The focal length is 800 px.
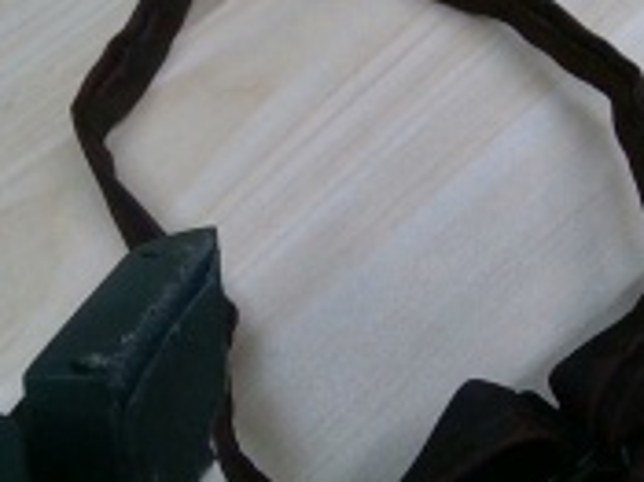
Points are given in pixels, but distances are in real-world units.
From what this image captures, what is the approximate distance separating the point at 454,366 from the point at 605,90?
69mm

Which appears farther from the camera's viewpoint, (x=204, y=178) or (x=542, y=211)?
(x=204, y=178)

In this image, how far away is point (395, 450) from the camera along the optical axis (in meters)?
0.146

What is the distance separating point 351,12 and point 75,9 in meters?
0.075

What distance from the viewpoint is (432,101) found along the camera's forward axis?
0.179 meters

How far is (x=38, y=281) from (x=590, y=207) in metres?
0.118

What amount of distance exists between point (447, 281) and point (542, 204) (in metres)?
0.026

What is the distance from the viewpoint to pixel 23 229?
18.6 cm

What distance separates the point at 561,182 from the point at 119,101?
0.344 ft

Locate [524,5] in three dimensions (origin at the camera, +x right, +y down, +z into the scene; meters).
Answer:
(0.047, -0.055, 0.182)

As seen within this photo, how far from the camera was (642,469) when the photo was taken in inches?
4.66

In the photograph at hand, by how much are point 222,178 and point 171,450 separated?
10.6cm

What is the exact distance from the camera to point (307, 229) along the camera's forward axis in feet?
0.561

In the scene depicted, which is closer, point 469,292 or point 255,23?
point 469,292

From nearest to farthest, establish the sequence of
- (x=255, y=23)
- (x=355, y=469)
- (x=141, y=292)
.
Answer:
(x=141, y=292), (x=355, y=469), (x=255, y=23)

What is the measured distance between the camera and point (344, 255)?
0.166m

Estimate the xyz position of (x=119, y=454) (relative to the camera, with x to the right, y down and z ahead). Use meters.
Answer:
(-0.017, 0.018, 0.070)

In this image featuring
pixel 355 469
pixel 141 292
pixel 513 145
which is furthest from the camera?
pixel 513 145

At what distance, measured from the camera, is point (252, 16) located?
20.2 cm

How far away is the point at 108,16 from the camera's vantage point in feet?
0.699

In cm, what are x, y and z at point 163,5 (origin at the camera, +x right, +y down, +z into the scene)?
(-3.9, -5.9, 20.2)

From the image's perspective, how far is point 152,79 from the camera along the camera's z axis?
0.199 meters
